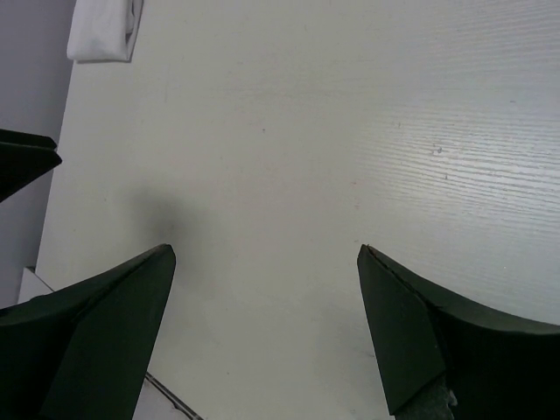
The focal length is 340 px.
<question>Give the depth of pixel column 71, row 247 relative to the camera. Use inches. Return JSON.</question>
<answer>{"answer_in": 25.6}</answer>
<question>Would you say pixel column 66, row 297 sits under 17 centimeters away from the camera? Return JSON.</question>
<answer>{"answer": true}</answer>
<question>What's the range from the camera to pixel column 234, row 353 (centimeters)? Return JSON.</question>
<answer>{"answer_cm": 37.8}</answer>
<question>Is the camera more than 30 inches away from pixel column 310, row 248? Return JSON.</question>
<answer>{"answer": false}</answer>
